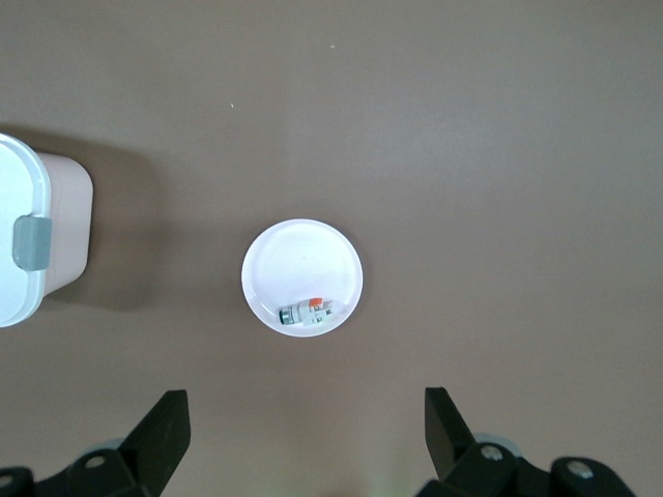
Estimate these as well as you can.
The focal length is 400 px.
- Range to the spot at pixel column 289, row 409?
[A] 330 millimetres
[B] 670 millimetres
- [B]
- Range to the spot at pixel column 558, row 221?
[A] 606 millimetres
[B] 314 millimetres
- [A]
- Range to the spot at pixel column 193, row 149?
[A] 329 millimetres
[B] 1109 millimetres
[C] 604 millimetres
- [C]
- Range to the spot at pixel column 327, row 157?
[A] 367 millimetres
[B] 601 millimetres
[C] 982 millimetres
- [B]
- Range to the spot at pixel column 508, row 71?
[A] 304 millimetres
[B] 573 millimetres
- [B]
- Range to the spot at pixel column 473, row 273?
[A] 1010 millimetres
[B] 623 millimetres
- [B]
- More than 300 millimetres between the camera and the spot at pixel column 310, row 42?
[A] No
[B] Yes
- [B]
